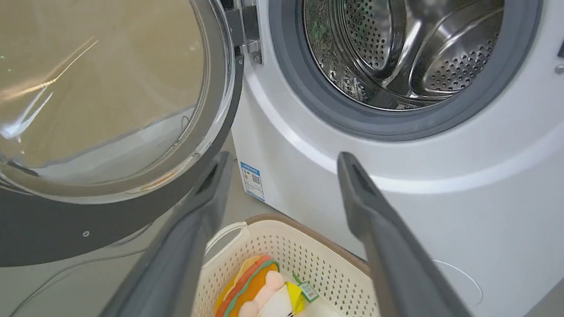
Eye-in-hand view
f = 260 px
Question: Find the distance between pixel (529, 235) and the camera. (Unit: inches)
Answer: Pixel (529, 235) sits about 12.5 in away.

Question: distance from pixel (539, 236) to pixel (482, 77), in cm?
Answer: About 20.7 cm.

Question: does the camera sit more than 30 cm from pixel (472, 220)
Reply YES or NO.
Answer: YES

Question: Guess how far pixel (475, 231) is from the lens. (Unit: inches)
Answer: About 14.3 in from the camera.

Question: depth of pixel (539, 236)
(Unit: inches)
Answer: 12.2 in, roughly.

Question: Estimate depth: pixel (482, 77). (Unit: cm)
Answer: The camera is 27.9 cm from pixel (482, 77).

